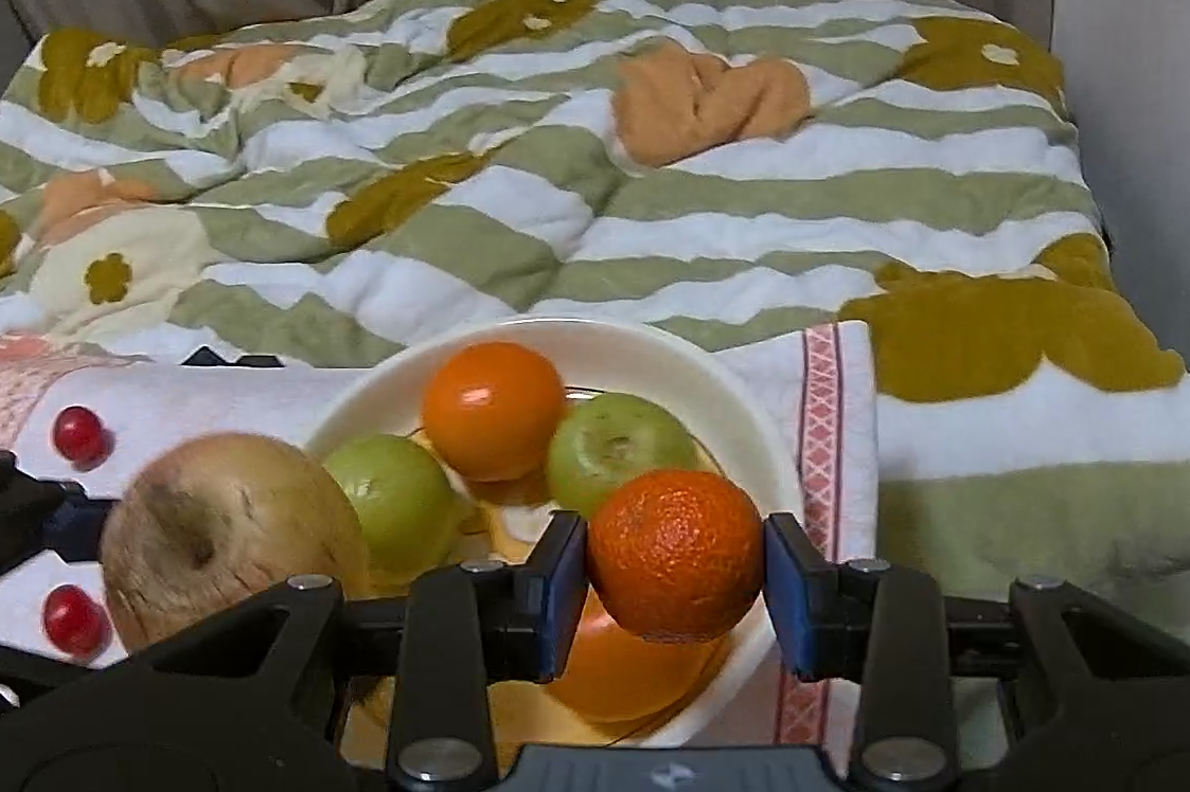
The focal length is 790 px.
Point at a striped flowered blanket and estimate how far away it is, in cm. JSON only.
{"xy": [713, 162], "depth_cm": 79.7}
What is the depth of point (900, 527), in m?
0.423
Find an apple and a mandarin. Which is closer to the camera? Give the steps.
Apple: at (607, 439), depth: about 25.6 cm
Mandarin: at (678, 540), depth: about 12.9 cm
Compare the depths: 12.9 < 25.6
Answer: mandarin
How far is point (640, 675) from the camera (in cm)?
20.9
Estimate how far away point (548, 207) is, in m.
0.723
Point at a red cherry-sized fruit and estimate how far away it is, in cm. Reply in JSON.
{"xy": [77, 626], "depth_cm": 25.0}
